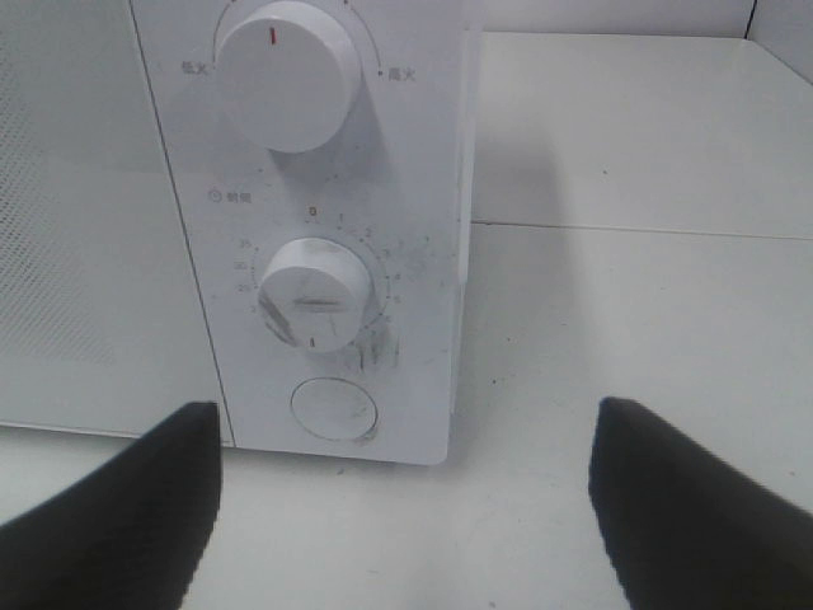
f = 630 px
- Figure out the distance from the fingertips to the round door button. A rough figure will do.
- Approx. 141 mm.
